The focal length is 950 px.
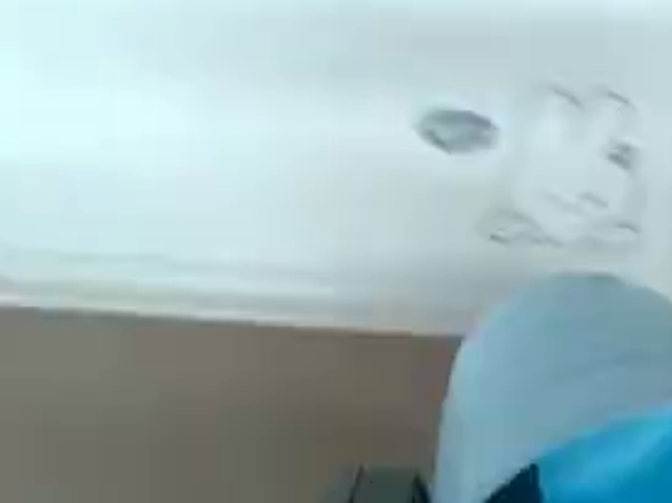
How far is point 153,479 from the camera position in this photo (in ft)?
1.396

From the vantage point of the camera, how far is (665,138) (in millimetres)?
341

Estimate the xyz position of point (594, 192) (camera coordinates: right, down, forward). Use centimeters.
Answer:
(9.9, -2.3, 35.3)

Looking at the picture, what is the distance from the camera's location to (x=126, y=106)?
0.363 m

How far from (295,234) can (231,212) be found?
25 millimetres

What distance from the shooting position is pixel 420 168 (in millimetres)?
358

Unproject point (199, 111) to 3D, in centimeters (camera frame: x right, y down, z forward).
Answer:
(-4.8, -5.2, 36.0)

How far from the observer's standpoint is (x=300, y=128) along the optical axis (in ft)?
1.175

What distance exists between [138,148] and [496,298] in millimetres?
147

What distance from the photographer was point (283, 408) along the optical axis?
40.6cm

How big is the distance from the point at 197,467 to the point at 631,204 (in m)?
0.214

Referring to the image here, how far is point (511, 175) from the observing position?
35.5cm

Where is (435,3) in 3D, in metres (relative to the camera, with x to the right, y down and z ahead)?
(0.036, -0.088, 0.334)

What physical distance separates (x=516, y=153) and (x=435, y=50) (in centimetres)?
4.9

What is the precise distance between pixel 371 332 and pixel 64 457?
0.470ft

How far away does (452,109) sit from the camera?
348 mm

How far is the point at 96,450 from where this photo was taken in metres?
0.423
